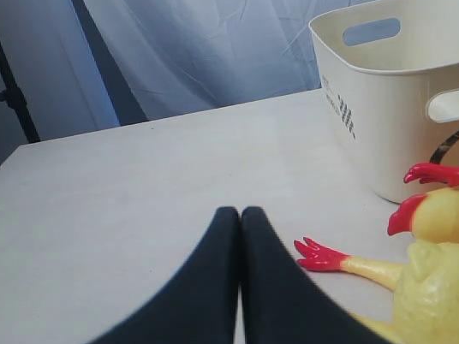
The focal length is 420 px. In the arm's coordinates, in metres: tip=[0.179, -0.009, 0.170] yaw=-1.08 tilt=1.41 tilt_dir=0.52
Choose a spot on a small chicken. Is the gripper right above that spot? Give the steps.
Small chicken: at (452, 288)
Going straight down, the gripper lands: below the picture
Gap right in the picture: about 0.096 m
Gap up in the picture: about 0.072 m
Picture right, in the arm's axes = (cos(yaw), sin(yaw)) = (cos(-1.08), sin(-1.08)) = (0.471, -0.882)
Picture up, in the arm's axes = (-sin(yaw), cos(yaw)) = (0.882, 0.471)
Move = gap right * picture right + gap up * picture up = 0.096 * (0.471, -0.882) + 0.072 * (0.882, 0.471) = (0.109, -0.051) m
Target = tip + move = (0.179, -0.009) + (0.109, -0.051) = (0.288, -0.060) m
Length of the move = sqrt(0.109^2 + (-0.051)^2) = 0.120 m
Lined up (within 0.02 m)? 0.120 >= 0.02, so no
